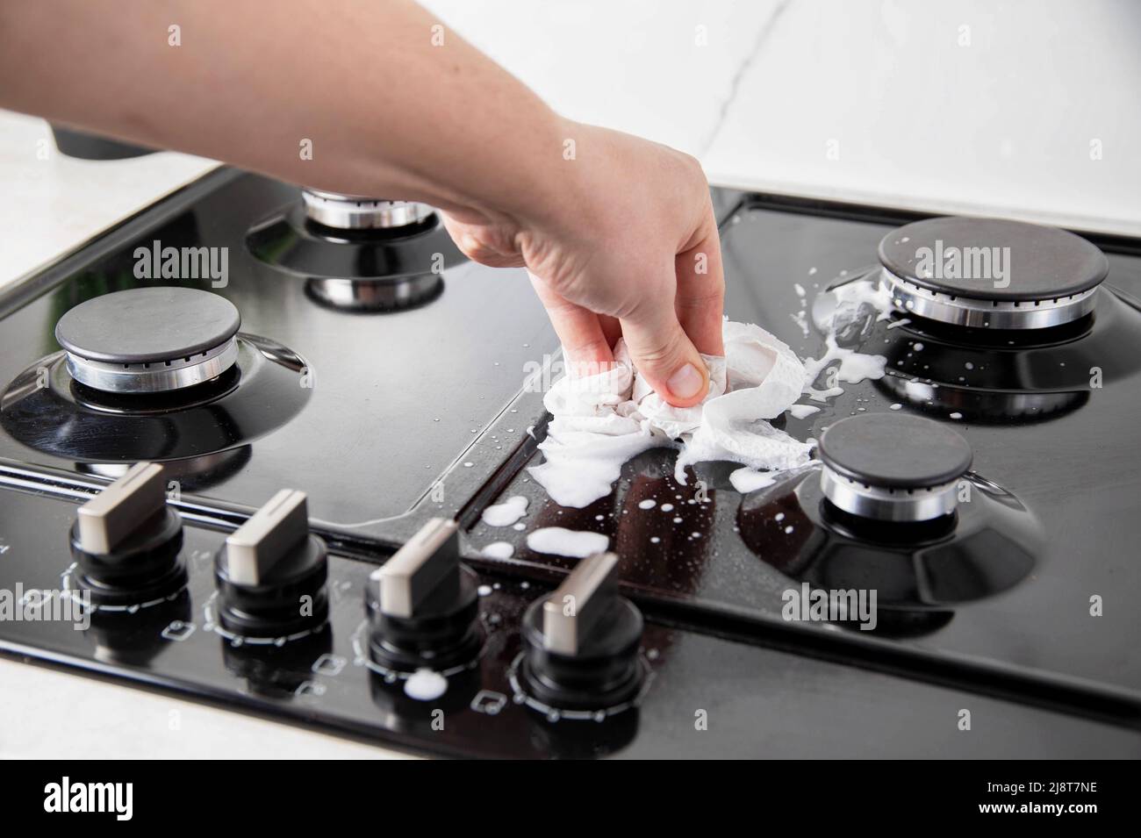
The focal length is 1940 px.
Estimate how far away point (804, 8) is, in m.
1.06
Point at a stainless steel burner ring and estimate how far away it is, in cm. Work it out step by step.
Pixel: (986, 307)
Edge pixels: (893, 300), (1087, 313)
Size in pixels = sqrt((1087 - 893)**2 + (313 - 300)**2) = 194 px
True size ~ 8.8 cm
Depth = focal length * true size / size in pixels = 1940 * 8.8 / 194 = 88.0 cm
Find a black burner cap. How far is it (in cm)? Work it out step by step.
Pixel: (1026, 262)
Edge pixels: (879, 247), (1108, 269)
Size in pixels = sqrt((1108 - 879)**2 + (269 - 247)**2) = 230 px
True size ~ 10.6 cm
Depth = focal length * true size / size in pixels = 1940 * 10.6 / 230 = 89.4 cm
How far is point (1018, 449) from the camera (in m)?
0.80
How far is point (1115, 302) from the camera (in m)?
0.92
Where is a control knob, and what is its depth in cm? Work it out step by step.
Pixel: (583, 641)
Edge pixels: (571, 709), (599, 553)
Size in pixels = sqrt((599 - 571)**2 + (709 - 553)**2) = 158 px
True size ~ 5.2 cm
Depth = focal length * true size / size in pixels = 1940 * 5.2 / 158 = 63.8 cm
